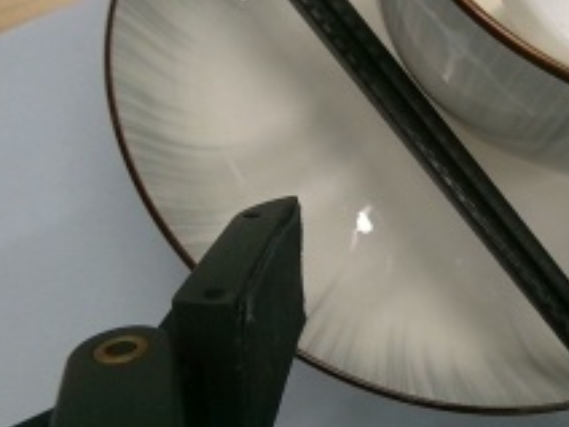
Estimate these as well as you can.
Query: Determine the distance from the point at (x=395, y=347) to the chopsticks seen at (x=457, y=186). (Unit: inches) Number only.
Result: 1.6
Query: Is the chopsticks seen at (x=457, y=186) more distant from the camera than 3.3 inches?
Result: Yes.
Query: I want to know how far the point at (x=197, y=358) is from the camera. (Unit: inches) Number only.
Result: 2.9
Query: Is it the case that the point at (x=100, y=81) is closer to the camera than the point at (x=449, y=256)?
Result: No.
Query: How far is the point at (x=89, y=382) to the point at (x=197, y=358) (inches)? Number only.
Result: 0.5
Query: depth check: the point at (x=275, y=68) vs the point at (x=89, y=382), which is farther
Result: point at (x=275, y=68)
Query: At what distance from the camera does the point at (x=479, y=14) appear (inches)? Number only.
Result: 3.8
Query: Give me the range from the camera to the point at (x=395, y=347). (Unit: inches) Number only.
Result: 5.2
